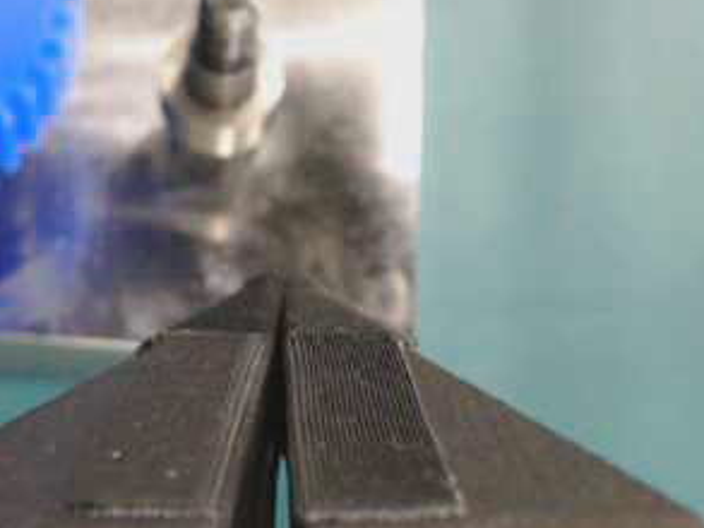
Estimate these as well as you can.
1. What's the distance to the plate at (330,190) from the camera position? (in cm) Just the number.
33
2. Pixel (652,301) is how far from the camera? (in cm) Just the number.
35
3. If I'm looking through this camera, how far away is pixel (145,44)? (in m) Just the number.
0.33
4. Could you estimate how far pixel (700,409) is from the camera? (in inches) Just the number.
13
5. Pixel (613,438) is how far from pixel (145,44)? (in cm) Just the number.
13
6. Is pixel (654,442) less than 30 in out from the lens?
yes
